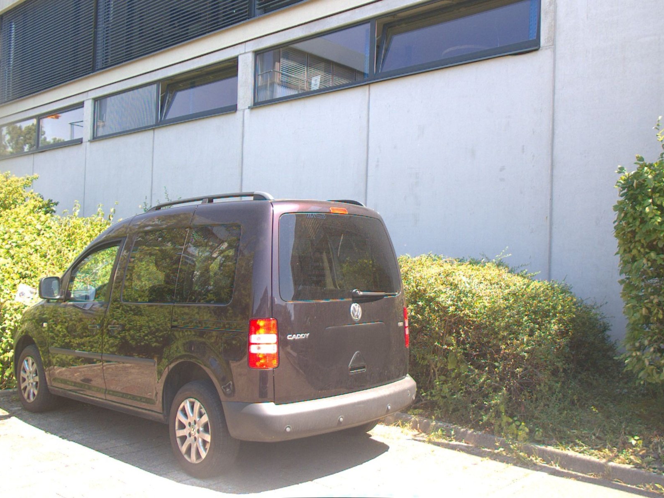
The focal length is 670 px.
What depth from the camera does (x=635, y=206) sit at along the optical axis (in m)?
4.99

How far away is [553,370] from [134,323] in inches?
130

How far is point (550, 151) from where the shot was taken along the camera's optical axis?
7.94 metres

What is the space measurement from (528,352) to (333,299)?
73.9 inches

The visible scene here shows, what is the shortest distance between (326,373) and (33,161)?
15.8 meters

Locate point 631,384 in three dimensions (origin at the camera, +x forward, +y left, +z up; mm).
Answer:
(5675, -2540, -1091)

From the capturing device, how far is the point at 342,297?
4527 mm

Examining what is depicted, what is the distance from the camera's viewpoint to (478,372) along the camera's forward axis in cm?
569

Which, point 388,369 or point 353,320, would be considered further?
point 388,369

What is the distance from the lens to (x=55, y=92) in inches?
665

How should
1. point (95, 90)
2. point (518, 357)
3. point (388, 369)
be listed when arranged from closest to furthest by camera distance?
1. point (388, 369)
2. point (518, 357)
3. point (95, 90)

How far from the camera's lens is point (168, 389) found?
4812mm

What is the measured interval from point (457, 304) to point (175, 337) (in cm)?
244

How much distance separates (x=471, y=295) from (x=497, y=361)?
23.4 inches

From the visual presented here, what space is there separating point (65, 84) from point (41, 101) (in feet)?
4.86

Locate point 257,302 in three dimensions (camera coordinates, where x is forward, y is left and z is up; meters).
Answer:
(4.24, 0.47, -0.32)

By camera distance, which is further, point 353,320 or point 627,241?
point 627,241

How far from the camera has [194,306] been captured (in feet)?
14.9

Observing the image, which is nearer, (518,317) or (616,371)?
(518,317)

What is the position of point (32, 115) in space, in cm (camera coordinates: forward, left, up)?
(1790, 801, 339)

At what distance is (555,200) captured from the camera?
7.91 m

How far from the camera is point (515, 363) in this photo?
5586 mm

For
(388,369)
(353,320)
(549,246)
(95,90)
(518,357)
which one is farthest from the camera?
(95,90)
